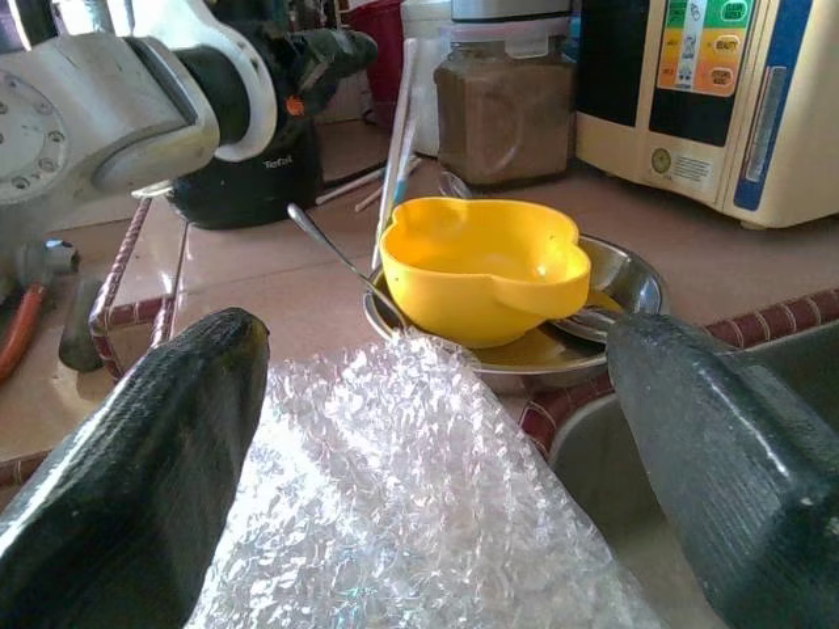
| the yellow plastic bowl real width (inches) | 3.9 |
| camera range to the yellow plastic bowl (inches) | 12.6 |
